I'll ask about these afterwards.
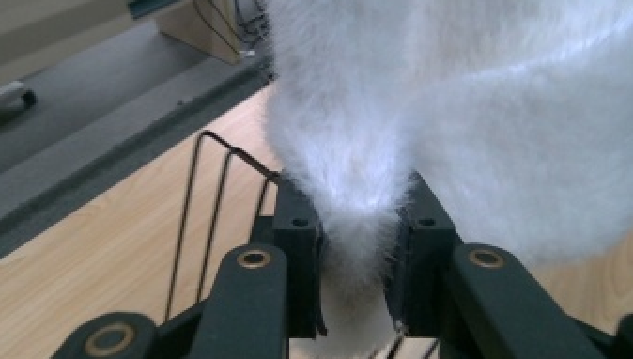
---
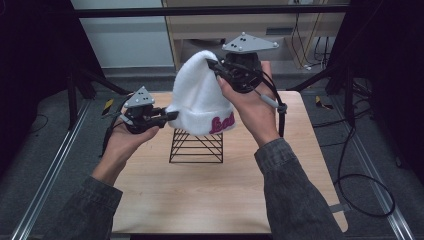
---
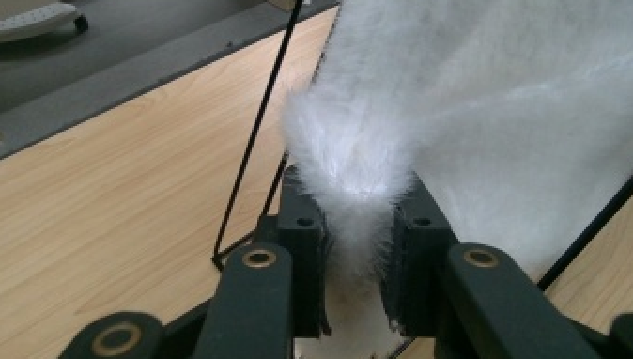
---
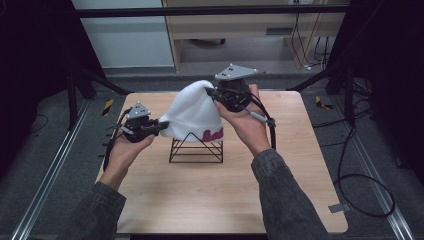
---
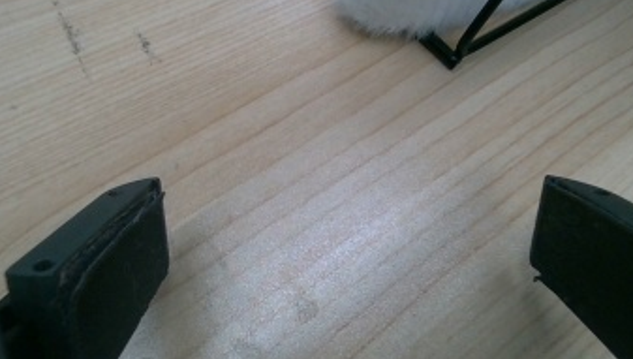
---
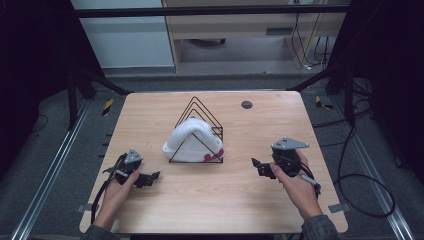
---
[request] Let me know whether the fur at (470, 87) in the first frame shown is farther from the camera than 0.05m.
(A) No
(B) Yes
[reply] B
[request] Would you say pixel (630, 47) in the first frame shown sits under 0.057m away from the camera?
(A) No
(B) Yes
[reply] A
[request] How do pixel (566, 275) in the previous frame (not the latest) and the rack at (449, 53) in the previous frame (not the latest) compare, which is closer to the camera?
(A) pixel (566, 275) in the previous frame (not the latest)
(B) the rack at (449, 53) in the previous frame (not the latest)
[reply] A
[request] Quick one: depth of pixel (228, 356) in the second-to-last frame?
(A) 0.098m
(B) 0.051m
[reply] A
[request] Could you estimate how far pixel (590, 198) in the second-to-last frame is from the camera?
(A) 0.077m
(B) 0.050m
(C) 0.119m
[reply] A
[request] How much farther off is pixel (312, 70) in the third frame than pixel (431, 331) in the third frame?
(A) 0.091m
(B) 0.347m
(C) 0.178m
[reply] B
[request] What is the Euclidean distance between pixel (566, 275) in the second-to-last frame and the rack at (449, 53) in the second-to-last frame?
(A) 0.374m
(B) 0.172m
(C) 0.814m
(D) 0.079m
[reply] D
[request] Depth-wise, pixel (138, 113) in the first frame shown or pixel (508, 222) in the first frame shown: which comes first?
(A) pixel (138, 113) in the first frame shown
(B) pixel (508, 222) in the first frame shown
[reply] B
